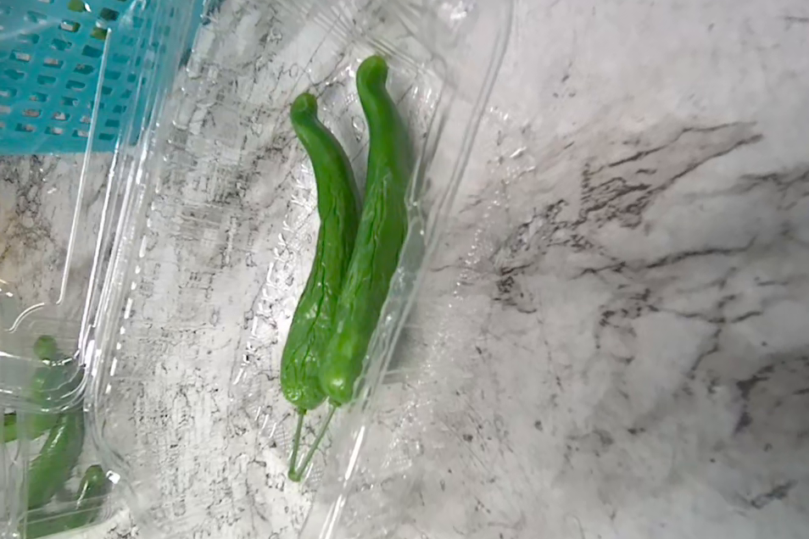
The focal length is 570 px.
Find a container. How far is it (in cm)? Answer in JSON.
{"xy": [297, 9], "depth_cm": 23.9}
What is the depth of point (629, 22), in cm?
14.3
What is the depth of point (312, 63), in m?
0.230
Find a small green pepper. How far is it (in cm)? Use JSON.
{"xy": [382, 231], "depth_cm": 17.1}
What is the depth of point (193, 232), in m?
0.290
